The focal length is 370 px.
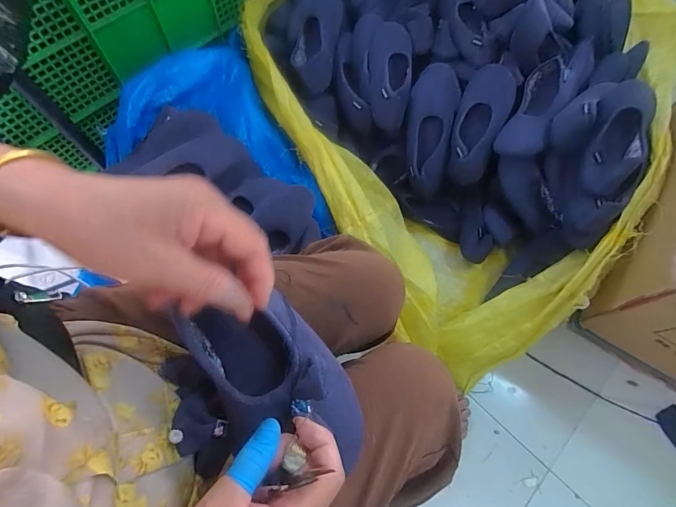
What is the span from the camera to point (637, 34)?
3.547ft

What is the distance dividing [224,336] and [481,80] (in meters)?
0.79

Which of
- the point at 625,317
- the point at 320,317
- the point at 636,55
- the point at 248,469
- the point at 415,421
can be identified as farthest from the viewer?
the point at 636,55

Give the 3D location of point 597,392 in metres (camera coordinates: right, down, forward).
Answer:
(0.550, 0.295, 0.787)

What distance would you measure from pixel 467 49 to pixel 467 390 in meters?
0.77

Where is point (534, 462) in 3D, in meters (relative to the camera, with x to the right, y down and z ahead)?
(0.392, 0.419, 0.743)

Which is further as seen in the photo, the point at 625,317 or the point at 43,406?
the point at 625,317

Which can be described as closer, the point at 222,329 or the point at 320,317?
the point at 222,329

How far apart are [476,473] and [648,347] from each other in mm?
412

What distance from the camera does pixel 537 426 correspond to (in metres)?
0.77

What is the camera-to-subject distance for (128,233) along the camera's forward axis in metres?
0.19

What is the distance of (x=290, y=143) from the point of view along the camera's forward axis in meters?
0.77

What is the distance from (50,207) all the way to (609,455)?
988 millimetres

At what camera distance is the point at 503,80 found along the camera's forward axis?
78.6cm

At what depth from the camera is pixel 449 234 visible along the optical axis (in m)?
0.90

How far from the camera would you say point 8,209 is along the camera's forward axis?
7.45 inches

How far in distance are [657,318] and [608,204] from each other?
21.3 cm

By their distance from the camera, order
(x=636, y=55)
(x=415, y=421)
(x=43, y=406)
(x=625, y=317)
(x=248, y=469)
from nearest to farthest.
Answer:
1. (x=43, y=406)
2. (x=248, y=469)
3. (x=415, y=421)
4. (x=625, y=317)
5. (x=636, y=55)

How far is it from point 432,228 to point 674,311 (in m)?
0.47

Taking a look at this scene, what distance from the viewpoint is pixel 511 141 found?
779mm

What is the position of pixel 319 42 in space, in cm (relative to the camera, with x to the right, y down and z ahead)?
(-4.3, -48.4, 85.2)

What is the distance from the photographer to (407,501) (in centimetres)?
39.8

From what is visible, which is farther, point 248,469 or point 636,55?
point 636,55
